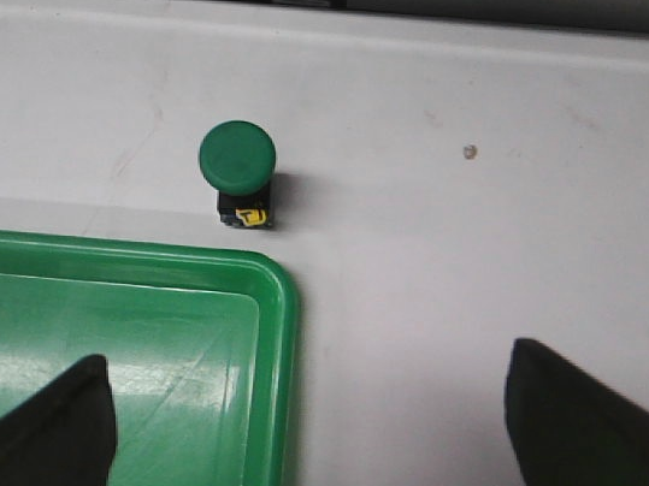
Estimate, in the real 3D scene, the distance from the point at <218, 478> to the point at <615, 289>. About 25.2 centimeters
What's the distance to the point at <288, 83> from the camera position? About 38.2 centimeters
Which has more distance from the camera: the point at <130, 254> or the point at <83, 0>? The point at <83, 0>
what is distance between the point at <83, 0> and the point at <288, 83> About 14.9 centimeters
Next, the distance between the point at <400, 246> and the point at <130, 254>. About 15.6 centimeters
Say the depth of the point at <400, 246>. About 35.9 centimeters
